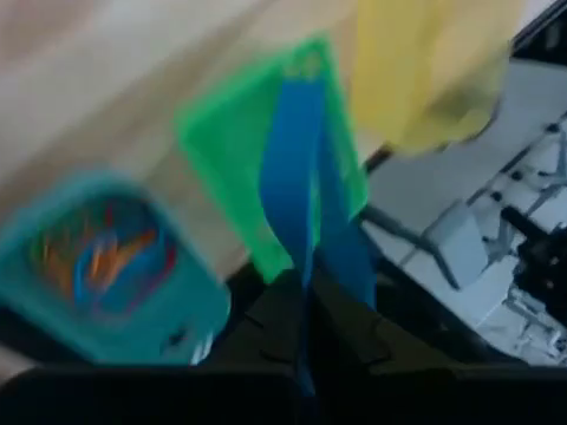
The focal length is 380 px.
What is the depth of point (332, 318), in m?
0.08
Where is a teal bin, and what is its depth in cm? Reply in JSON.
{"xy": [162, 334], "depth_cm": 30.4}
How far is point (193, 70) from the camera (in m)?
0.26
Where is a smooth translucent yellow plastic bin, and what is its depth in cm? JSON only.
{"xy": [432, 43], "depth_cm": 36.9}
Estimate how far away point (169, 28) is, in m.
0.24
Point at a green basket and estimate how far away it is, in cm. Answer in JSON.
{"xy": [225, 119], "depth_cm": 22.8}
